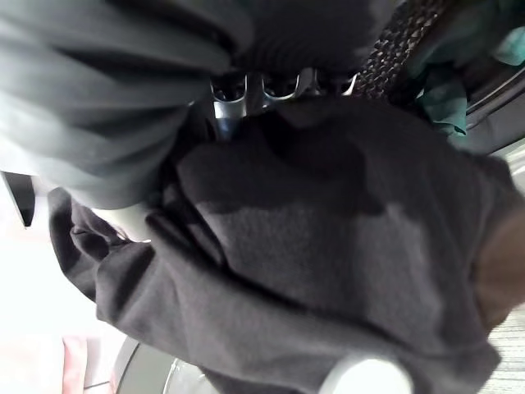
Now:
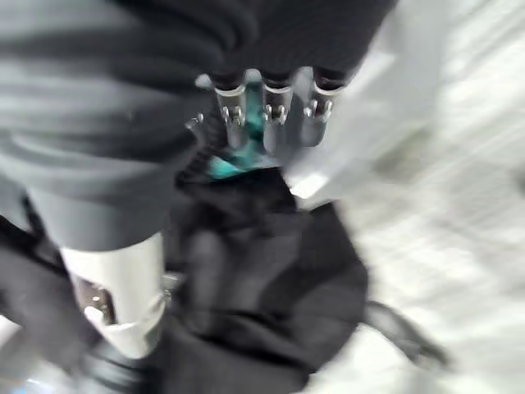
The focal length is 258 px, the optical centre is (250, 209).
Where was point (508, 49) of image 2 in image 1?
out of view
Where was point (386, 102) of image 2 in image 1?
out of view
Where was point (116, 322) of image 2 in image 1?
moved
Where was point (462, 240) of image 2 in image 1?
out of view
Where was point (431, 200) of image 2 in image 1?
out of view
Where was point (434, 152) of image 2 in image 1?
out of view
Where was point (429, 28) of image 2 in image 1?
out of view
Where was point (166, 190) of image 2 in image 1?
on the gripper
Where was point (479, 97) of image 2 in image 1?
out of view
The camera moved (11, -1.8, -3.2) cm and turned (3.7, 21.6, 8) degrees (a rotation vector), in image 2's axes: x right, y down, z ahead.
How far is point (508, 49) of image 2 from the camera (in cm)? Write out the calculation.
Match in image 1: out of view, so can't triangulate
Depth by eye ≈ 42.7 cm
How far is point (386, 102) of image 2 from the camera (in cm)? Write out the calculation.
Match in image 1: out of view, so can't triangulate
Depth by eye ≈ 28.7 cm
